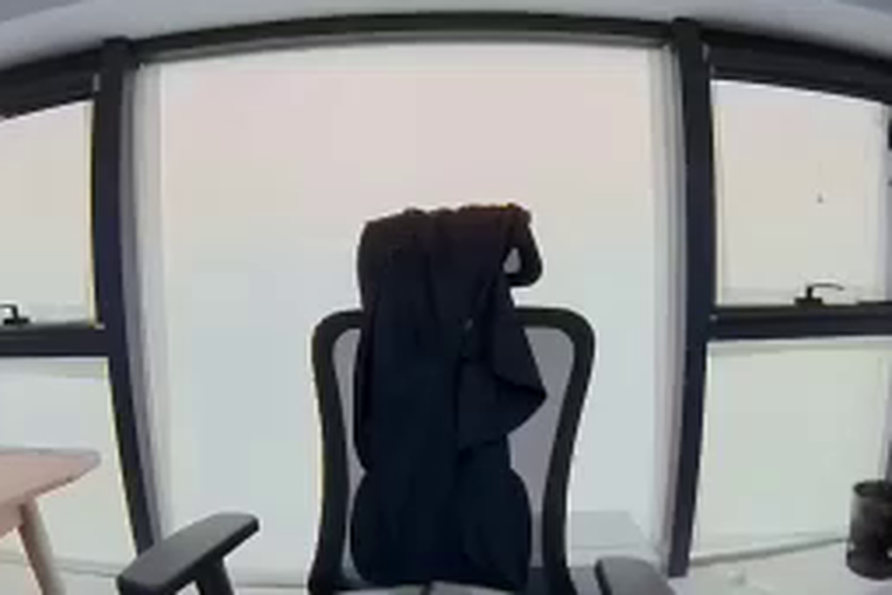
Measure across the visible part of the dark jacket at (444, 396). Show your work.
Physical size ≈ 32.9 cm
Endpoints: (354, 395), (543, 399)
Size in the image = √((543 - 354)² + (399 - 395)²) = 189 px
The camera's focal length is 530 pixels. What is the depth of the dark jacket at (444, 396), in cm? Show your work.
Distance from the camera = focal length · physical size / size in the image = 530 · 32.9 / 189 = 92.3 cm
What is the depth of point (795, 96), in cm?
136.2
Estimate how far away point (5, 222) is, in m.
1.476
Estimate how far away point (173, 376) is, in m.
1.530
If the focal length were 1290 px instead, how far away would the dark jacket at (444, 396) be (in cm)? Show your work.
Distance from the camera = focal length · physical size / size in the image = 1290 · 32.9 / 189 = 224.6 cm
